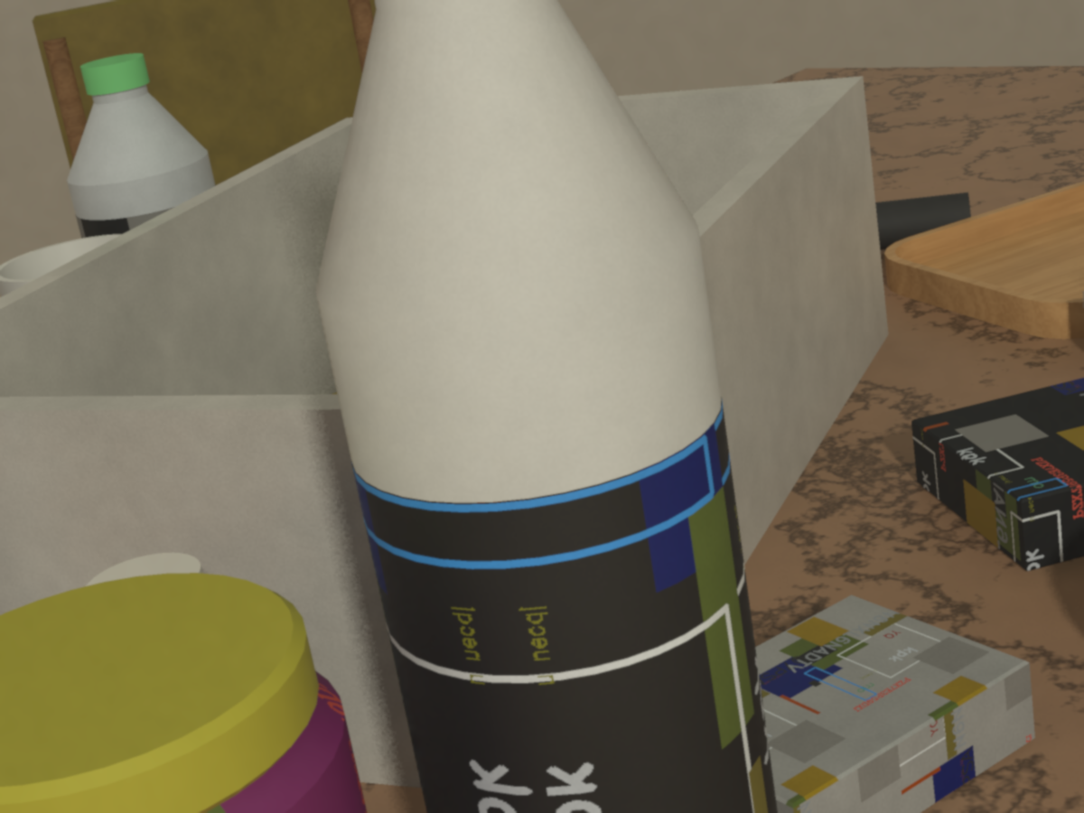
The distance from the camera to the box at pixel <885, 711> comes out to 475 mm.
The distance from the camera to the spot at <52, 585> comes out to 551 mm.
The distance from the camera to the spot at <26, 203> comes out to 3543 mm.
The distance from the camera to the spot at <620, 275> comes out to 322 mm.
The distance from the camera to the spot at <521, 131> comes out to 319 mm.
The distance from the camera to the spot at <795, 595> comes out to 599 mm.
